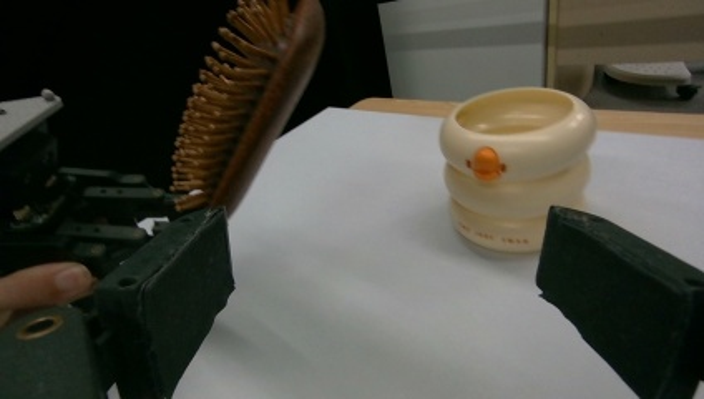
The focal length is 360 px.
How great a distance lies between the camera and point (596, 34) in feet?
3.876

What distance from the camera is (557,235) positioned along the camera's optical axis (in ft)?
0.294

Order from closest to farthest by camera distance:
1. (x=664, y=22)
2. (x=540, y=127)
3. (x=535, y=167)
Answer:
(x=535, y=167)
(x=540, y=127)
(x=664, y=22)

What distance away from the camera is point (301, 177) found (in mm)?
470

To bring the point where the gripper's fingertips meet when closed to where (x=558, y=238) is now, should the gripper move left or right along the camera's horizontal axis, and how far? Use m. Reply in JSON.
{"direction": "right", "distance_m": 0.042}

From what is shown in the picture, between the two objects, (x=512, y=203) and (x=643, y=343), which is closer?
(x=643, y=343)

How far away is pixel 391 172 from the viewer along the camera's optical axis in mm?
422

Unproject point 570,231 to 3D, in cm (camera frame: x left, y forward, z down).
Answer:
(-5.2, 8.5, 0.8)

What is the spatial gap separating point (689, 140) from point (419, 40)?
1392 mm

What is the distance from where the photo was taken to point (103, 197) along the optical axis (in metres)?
0.234

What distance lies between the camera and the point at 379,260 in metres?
0.308

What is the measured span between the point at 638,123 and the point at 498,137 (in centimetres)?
29.8

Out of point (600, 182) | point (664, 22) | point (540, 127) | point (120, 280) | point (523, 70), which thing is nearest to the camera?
point (120, 280)

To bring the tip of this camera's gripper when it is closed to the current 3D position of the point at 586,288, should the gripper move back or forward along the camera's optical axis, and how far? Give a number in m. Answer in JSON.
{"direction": "back", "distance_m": 0.031}

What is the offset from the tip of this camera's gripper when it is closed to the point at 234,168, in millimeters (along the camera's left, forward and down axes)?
(67, 68, -22)

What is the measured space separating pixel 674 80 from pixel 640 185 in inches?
64.48

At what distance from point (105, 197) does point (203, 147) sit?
0.101 m

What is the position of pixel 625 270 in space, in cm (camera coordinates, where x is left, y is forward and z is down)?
(-5.5, 7.2, 1.4)

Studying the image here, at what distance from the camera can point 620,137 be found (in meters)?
0.362

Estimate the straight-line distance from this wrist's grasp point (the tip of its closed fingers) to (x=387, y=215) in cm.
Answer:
24.6

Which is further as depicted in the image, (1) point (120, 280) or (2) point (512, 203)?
(2) point (512, 203)

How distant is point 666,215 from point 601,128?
17.6cm

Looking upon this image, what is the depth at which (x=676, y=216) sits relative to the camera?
264 mm

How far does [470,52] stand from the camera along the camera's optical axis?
1.447 meters

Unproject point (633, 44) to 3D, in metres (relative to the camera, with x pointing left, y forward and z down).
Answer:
(-0.898, 1.139, -0.493)

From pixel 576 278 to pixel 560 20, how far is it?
4.776 feet

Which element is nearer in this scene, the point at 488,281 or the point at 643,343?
the point at 643,343
